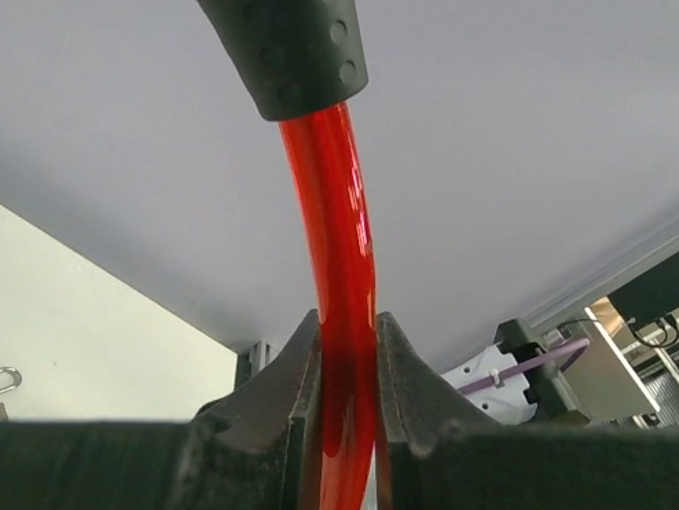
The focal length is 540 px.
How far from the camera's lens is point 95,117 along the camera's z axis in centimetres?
65.4

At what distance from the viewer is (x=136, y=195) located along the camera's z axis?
0.721 meters

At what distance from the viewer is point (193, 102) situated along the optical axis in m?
0.653

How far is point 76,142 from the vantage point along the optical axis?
66.9 cm

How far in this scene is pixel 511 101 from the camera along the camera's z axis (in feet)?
2.175

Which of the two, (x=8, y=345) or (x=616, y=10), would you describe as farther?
(x=616, y=10)

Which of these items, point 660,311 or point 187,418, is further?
point 660,311

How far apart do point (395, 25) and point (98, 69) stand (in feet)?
1.129

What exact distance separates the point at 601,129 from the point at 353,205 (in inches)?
28.11

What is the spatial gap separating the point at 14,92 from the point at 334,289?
2.203 ft

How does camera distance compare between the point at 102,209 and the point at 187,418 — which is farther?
the point at 102,209

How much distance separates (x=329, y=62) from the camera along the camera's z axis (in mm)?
84

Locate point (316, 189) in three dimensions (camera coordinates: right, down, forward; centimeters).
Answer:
(-0.4, -1.2, 9.7)

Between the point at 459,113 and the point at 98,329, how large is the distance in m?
0.517

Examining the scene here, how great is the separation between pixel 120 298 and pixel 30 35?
32.6cm

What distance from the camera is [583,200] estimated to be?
771 millimetres

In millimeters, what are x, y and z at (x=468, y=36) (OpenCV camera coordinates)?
(149, -253, 609)

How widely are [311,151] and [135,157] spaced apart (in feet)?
2.156

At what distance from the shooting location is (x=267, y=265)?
0.812 m

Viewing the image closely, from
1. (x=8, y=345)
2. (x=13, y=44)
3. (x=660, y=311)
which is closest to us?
(x=8, y=345)

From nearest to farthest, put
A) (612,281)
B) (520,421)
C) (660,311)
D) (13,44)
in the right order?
1. (520,421)
2. (13,44)
3. (612,281)
4. (660,311)

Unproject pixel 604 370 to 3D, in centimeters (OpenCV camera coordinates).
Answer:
(56.5, 24.6, 111.4)

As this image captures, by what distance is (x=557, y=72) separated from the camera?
64.5 cm
